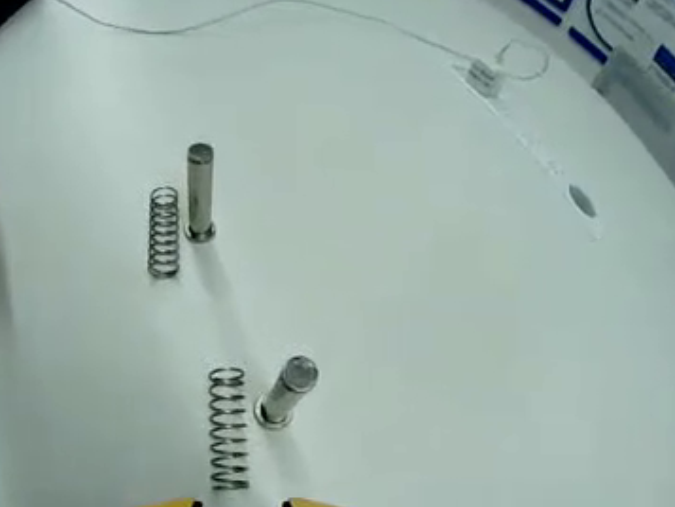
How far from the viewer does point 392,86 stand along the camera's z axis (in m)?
0.363

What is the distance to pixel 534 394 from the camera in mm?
213

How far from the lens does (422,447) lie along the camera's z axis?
17.4cm

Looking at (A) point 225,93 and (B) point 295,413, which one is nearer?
(B) point 295,413

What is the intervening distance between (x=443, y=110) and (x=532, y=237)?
0.487 feet

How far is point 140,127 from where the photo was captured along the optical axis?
0.243 meters

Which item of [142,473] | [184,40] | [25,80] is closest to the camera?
[142,473]

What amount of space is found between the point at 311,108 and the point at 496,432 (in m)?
0.256

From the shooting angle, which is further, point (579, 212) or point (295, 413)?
point (579, 212)

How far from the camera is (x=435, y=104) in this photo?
1.199ft

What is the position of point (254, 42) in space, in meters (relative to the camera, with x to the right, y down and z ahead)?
(-0.069, -0.212, 0.351)

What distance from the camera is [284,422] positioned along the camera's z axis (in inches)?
6.29

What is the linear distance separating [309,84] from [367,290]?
0.201 meters

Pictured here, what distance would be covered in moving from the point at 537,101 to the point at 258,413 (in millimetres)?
551

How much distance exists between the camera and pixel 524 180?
340mm

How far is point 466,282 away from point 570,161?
11.71 inches

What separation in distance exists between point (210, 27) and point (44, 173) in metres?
0.251

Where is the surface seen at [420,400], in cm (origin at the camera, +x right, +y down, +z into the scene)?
(4.4, 7.1, 18.8)

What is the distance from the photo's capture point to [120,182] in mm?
211

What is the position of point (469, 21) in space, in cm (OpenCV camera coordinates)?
(27.8, -44.6, 64.8)

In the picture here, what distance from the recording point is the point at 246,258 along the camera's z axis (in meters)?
0.205

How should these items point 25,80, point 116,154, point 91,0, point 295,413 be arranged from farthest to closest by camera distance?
point 91,0 > point 25,80 > point 116,154 > point 295,413

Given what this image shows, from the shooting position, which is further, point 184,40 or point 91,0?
point 91,0
